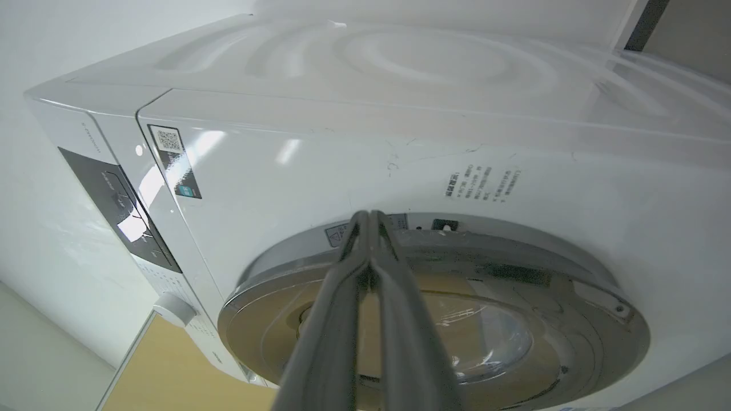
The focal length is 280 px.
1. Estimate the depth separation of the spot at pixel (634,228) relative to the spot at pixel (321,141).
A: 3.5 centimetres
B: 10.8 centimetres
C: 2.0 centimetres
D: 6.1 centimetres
A
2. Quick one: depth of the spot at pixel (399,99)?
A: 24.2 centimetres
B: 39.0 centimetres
A
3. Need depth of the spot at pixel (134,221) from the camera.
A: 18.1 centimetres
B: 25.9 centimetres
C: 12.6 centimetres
B
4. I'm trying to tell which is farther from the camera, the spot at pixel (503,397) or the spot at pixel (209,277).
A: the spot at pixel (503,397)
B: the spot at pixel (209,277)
A
